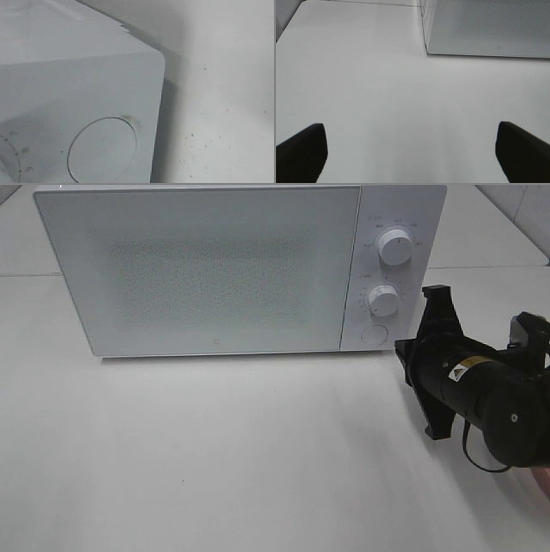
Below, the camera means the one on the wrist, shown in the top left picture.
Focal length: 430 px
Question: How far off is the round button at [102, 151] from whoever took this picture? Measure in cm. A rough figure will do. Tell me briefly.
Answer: The camera is separated from the round button at [102, 151] by 19 cm.

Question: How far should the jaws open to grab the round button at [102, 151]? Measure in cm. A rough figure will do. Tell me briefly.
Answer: The width of the round button at [102, 151] is 3 cm.

